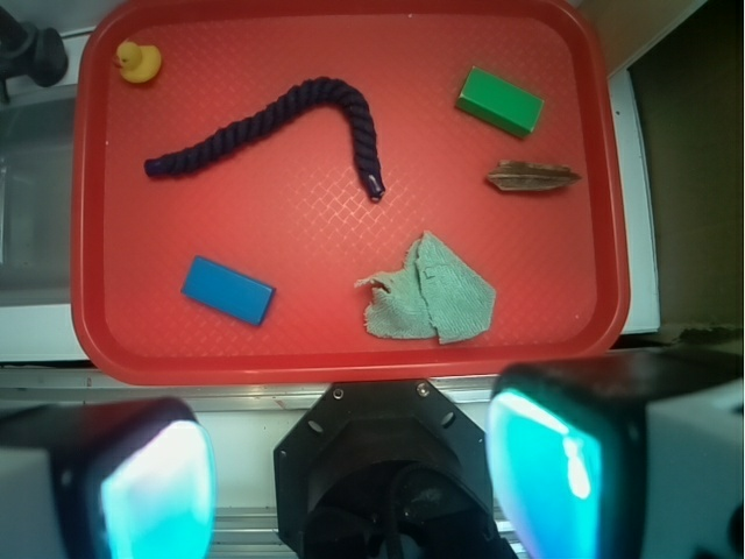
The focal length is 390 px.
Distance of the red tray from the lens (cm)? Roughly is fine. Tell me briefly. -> Roughly 28 cm.
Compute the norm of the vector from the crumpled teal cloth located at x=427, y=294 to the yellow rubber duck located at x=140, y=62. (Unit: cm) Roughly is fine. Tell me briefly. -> Somewhere around 28 cm.
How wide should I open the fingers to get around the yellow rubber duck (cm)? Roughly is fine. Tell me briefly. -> About 3 cm.
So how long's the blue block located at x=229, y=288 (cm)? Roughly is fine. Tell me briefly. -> Estimated 6 cm.
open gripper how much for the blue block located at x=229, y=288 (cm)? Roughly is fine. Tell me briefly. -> Maybe 3 cm.
